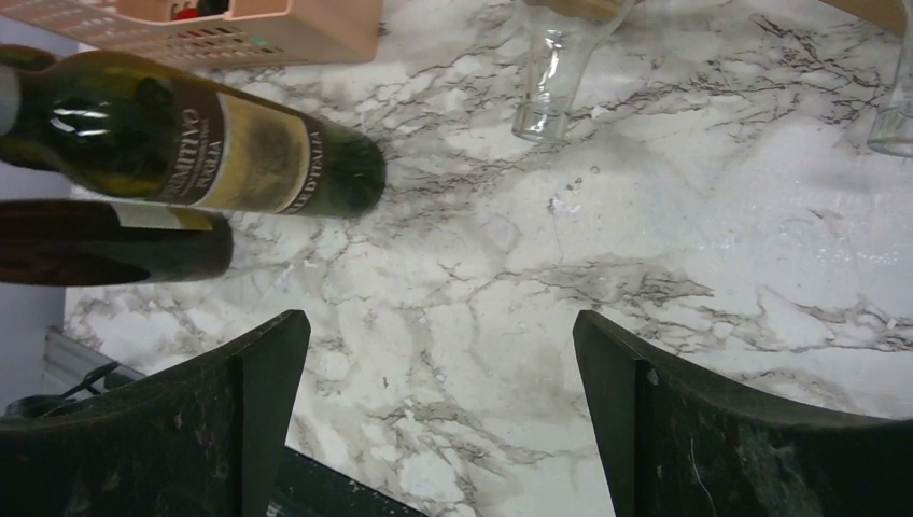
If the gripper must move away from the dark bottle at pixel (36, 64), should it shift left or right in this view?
right
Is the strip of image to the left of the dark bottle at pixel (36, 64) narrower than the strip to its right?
yes
